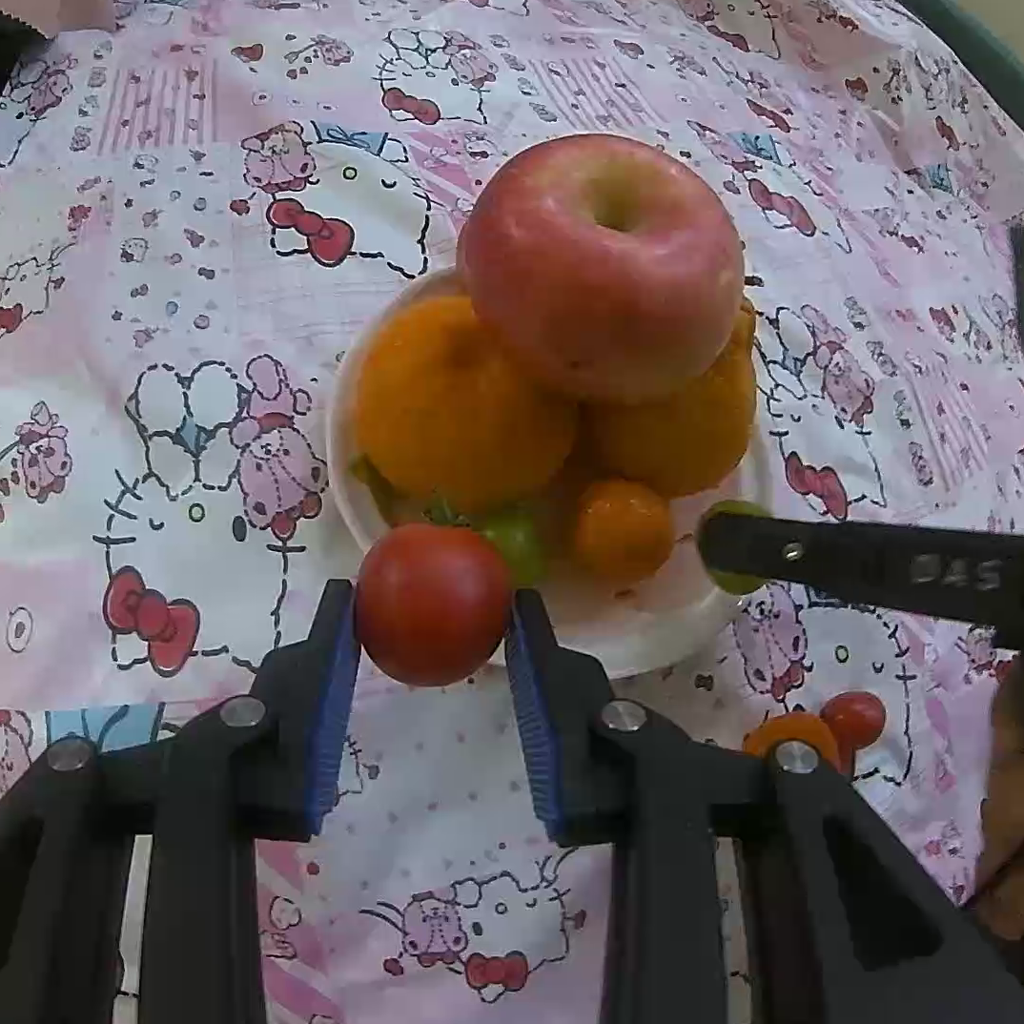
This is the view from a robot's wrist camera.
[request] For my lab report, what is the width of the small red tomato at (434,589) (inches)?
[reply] about 1.2 in
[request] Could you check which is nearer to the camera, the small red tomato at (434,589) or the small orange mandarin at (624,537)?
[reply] the small red tomato
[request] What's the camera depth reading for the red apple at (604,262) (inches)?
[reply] about 5.1 in
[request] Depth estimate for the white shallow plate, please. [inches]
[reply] about 8.3 in
